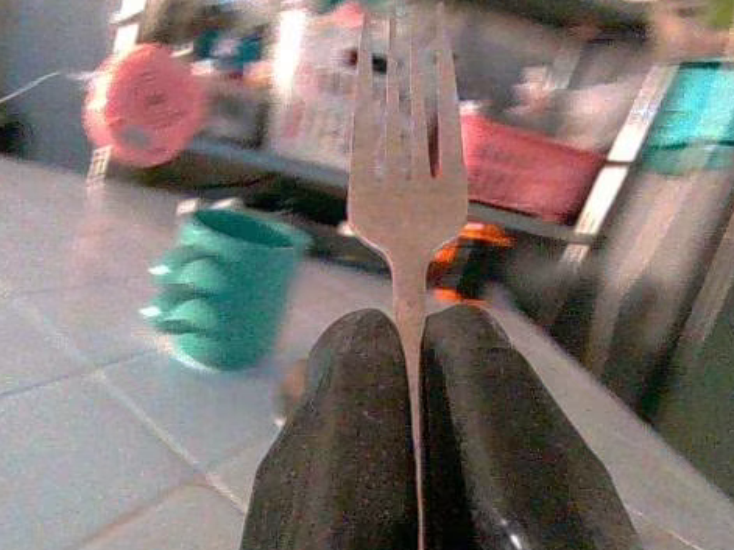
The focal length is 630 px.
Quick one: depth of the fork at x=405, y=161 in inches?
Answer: Approximately 5.1 inches.
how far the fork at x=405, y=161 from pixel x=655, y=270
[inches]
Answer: Approximately 34.6 inches.
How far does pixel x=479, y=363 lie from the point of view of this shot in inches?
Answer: Approximately 3.0 inches.
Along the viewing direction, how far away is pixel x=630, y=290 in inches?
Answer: Approximately 37.1 inches.
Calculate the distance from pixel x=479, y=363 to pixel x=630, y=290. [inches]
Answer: Approximately 37.2 inches.
